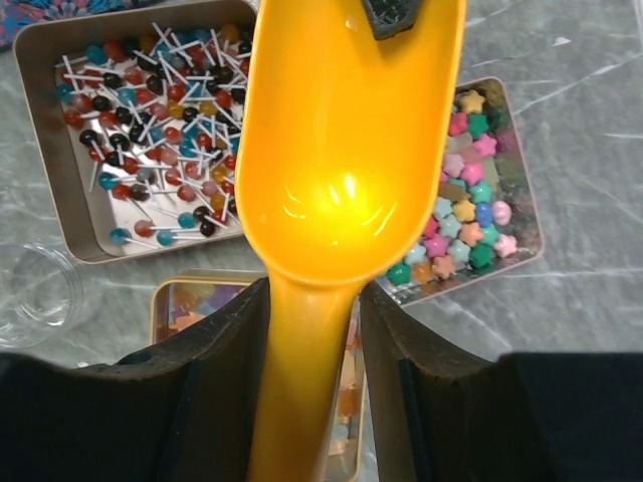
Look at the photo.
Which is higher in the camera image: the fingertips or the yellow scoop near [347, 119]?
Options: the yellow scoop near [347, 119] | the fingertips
the yellow scoop near [347, 119]
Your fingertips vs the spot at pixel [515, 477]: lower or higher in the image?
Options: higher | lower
higher
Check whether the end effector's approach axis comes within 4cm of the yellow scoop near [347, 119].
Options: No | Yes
No
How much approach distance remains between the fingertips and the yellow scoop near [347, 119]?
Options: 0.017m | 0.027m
0.027m
